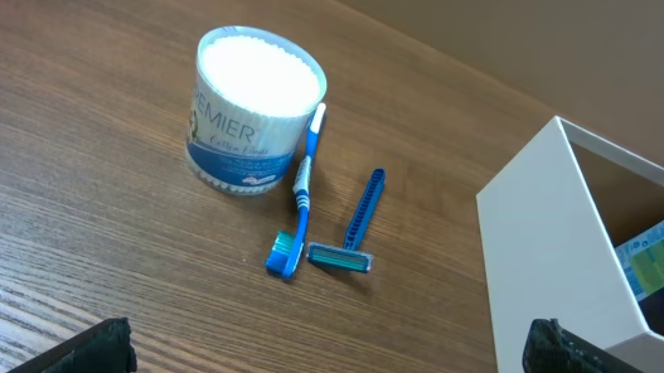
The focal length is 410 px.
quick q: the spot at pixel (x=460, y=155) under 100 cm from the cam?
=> Yep.
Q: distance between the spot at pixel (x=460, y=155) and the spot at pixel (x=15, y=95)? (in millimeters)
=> 375 mm.
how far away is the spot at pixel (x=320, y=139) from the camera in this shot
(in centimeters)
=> 35.6 cm.
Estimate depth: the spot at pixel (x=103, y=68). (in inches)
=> 12.3 in.
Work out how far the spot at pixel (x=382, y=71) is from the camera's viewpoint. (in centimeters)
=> 47.5 cm.
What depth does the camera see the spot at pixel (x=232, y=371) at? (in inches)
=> 8.1 in.
